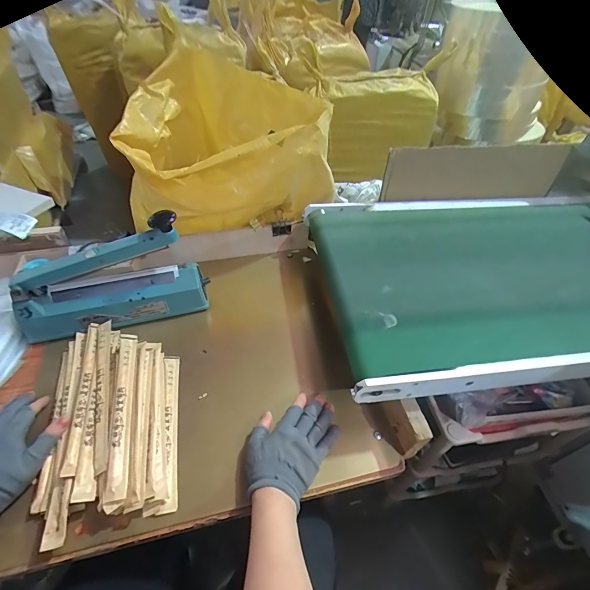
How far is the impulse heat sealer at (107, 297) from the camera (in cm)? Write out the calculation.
Opposite edges: (12, 310), (199, 268)
Real span: about 33.3 cm
Span in pixels = sqrt((199 - 12)^2 + (310 - 268)^2) = 192 px
Focal length: about 340 px
Distance from the camera = focal length * real span / span in pixels = 340 * 33.3 / 192 = 59.0 cm
